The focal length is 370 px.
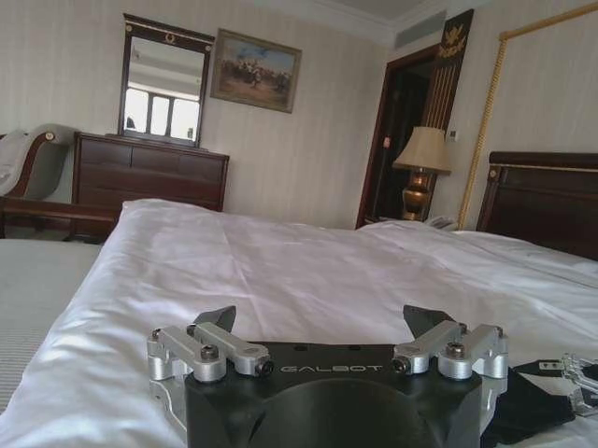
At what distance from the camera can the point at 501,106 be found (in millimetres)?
2461

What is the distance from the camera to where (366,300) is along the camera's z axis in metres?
0.86

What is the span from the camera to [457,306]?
3.080 feet

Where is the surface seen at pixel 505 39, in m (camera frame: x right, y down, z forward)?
(1.389, -1.286, 2.475)

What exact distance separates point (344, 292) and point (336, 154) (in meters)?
3.25

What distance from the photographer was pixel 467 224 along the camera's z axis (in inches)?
103.68

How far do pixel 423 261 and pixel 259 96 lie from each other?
2769 millimetres

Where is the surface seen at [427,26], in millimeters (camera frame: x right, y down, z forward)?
(1149, -1842, 3319)

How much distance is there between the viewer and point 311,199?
13.076 ft

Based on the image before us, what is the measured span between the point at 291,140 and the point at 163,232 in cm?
279.3

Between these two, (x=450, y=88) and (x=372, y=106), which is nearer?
(x=450, y=88)

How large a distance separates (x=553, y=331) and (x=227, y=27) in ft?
11.52

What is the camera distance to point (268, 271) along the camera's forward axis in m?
0.94

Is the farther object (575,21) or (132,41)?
(132,41)

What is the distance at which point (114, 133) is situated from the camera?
10.640 ft

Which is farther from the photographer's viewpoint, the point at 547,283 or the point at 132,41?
the point at 132,41

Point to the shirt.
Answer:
[529, 410]

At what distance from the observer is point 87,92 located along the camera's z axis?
3131mm
